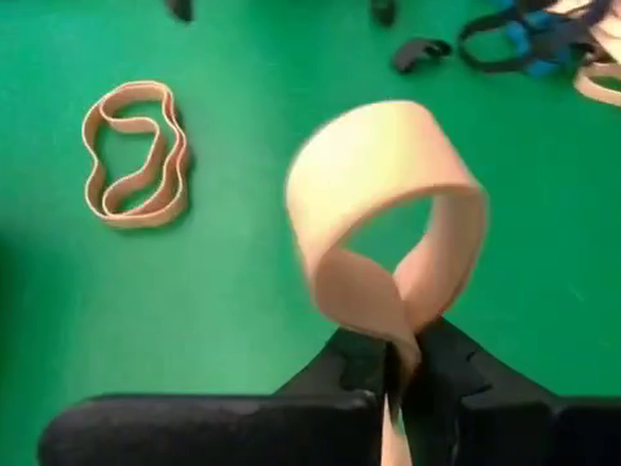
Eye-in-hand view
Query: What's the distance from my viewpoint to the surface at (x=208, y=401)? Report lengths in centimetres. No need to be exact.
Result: Approximately 4 centimetres.
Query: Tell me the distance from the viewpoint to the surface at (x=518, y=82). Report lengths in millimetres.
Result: Close to 359 millimetres.
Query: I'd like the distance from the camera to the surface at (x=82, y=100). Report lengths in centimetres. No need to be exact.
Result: 38 centimetres from the camera.
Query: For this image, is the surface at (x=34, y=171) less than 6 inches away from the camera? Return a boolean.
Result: False
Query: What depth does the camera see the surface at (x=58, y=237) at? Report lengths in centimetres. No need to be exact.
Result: Close to 31 centimetres.
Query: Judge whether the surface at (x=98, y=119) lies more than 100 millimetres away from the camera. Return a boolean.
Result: True
